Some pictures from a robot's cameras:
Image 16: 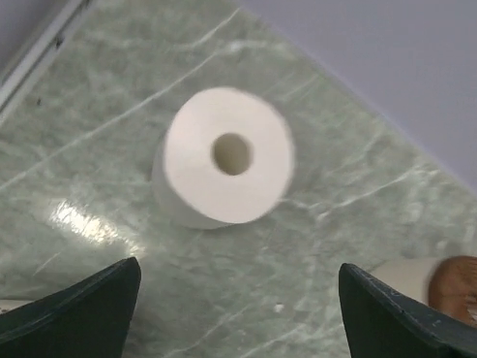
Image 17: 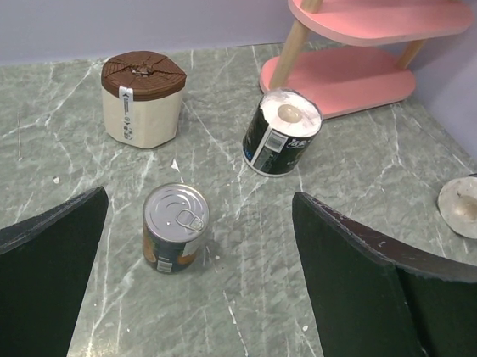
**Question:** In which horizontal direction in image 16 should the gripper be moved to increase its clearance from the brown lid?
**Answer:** left

